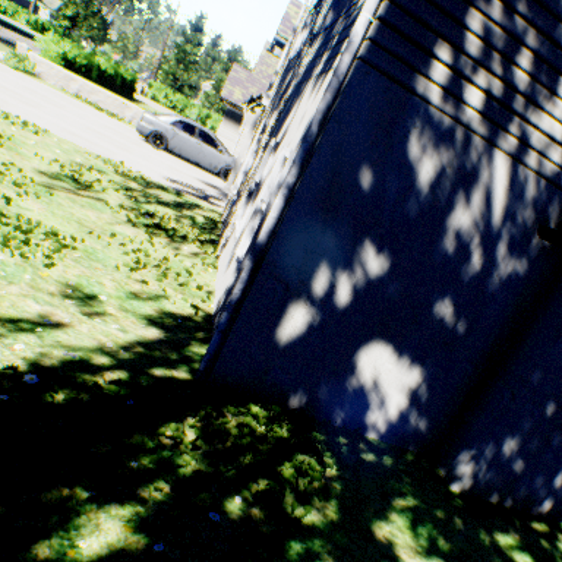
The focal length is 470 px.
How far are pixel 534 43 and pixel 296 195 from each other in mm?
2599

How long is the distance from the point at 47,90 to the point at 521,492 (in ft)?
74.5

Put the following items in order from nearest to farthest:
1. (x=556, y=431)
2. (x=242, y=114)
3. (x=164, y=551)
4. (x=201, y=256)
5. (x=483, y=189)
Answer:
(x=164, y=551) < (x=483, y=189) < (x=556, y=431) < (x=201, y=256) < (x=242, y=114)

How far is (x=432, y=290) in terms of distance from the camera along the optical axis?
502 centimetres

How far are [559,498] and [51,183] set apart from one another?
9873mm

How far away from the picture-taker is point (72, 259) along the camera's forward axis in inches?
262

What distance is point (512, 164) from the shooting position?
466 cm

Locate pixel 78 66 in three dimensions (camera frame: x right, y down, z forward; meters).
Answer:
(-10.25, -10.90, 26.96)

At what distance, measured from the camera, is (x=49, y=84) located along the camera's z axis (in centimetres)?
2360

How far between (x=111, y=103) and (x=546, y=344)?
2428cm

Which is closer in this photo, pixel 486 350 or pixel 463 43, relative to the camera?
pixel 463 43

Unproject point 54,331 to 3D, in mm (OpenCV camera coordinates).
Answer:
(-2196, 529, 4878)

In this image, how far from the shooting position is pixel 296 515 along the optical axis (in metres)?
3.67

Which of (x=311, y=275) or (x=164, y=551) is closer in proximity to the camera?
(x=164, y=551)

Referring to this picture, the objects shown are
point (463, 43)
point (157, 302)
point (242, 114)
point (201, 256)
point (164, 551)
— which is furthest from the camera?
point (242, 114)

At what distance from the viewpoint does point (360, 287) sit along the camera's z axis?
16.2ft

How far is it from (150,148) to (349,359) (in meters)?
16.8

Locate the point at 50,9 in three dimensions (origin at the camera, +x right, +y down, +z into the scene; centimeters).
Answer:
(-3758, -4458, 8838)

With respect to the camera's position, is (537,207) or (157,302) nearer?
(537,207)

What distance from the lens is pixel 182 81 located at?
70227mm

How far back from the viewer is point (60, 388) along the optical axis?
4102 mm

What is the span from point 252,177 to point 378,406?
222 inches

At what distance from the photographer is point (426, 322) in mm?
5138
